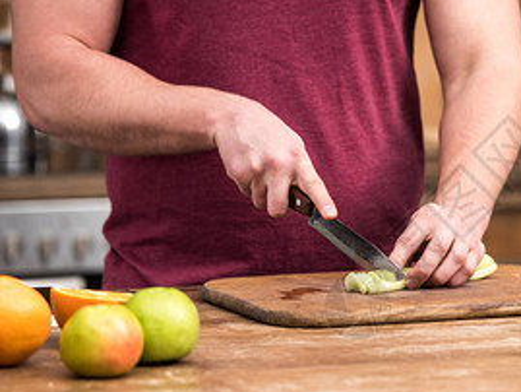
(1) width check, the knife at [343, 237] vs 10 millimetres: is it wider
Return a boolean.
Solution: true
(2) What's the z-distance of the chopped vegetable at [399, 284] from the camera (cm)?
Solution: 230.7 centimetres
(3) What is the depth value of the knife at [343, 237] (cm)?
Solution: 229.6 centimetres
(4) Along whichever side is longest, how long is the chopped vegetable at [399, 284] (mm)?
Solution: 170 millimetres
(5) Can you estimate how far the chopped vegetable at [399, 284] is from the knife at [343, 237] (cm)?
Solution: 8.2 centimetres
